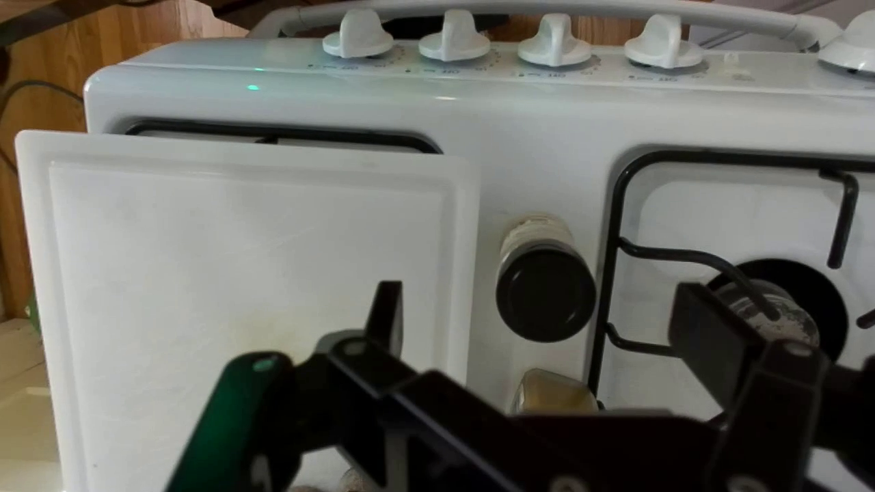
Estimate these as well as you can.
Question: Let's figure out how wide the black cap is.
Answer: 45 millimeters

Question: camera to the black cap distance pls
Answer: 231 millimeters

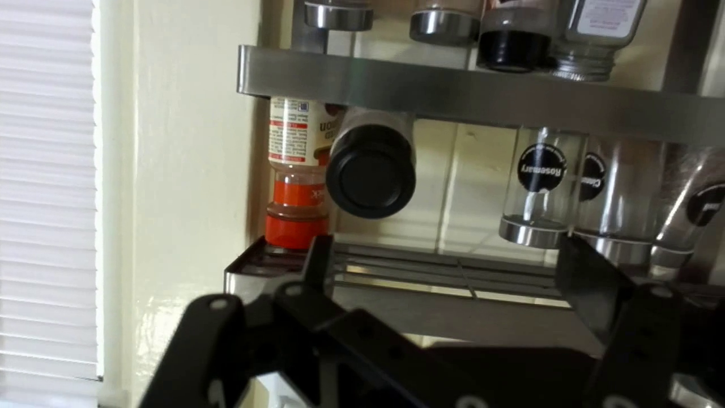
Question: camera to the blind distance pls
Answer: 446 millimeters

